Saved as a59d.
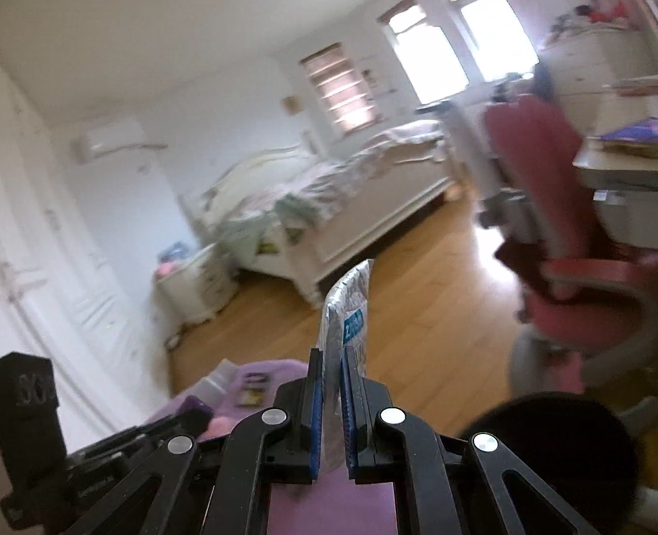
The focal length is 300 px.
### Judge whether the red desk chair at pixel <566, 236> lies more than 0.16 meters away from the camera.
Yes.

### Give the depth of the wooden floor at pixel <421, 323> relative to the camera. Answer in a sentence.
The camera is 1.3 meters from the wooden floor at pixel <421, 323>.

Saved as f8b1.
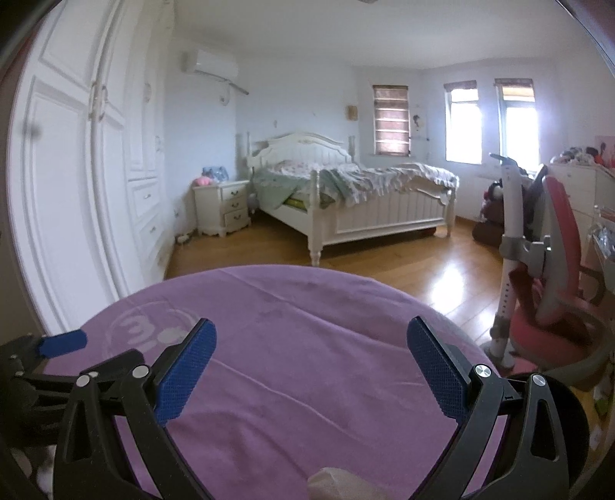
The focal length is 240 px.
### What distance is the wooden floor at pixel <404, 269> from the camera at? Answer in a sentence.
Its depth is about 1.7 meters.

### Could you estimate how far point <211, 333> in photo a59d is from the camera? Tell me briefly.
Approximately 2.4 meters.

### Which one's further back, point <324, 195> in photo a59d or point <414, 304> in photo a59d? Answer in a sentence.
It's point <324, 195> in photo a59d.

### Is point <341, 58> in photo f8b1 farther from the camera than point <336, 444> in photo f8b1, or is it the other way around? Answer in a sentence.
I think point <341, 58> in photo f8b1.

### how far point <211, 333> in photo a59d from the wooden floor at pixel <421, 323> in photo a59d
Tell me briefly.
About 1.8 meters, straight-line.

